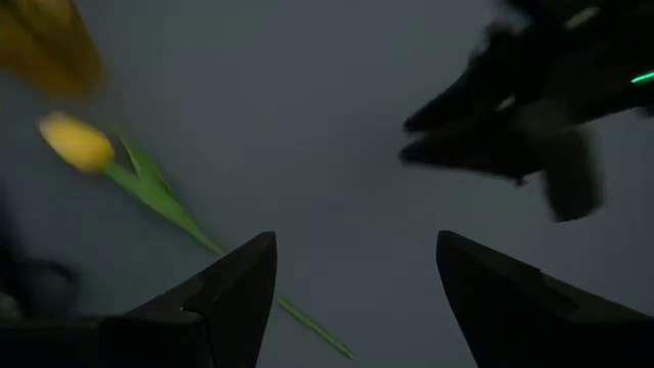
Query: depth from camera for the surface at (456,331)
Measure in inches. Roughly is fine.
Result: 13 inches
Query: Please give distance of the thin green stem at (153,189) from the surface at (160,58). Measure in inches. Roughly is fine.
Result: 5 inches
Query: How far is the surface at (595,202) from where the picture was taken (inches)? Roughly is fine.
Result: 6 inches
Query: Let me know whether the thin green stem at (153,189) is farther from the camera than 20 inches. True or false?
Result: false
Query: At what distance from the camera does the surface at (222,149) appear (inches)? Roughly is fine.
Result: 12 inches
